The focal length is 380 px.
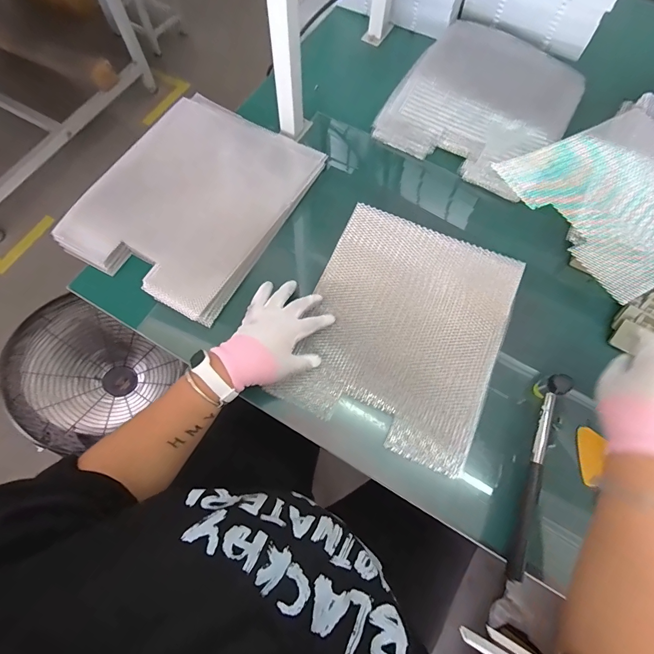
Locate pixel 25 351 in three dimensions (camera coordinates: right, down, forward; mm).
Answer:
(-698, 56, 878)

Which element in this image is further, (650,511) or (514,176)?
(514,176)

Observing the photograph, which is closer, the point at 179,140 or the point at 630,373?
the point at 630,373

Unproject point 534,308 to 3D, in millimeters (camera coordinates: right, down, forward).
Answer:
(367, -34, 660)

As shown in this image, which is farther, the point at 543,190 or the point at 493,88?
the point at 493,88

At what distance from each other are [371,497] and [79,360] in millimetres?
738

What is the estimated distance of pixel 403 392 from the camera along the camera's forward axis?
510mm

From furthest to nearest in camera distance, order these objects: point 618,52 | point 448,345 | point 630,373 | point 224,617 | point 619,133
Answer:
1. point 618,52
2. point 619,133
3. point 448,345
4. point 630,373
5. point 224,617

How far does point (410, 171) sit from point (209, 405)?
3.357 ft

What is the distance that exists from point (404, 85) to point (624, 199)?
399 millimetres

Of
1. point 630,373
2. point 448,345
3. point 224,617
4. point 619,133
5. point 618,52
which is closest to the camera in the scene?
point 224,617

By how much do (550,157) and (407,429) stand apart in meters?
0.486

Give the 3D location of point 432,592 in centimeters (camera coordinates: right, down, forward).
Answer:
(16.6, 41.6, 58.9)

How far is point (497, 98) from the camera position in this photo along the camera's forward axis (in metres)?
0.645

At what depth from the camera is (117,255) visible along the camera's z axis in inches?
22.14

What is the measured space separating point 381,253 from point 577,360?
1.187 feet

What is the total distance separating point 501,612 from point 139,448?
1.063 m

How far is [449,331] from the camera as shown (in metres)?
0.537

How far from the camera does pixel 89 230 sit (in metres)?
0.576

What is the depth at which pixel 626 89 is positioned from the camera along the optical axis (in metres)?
0.875

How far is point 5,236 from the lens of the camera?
4.763ft

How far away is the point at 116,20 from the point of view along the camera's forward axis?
1394mm

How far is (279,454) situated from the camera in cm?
72.4
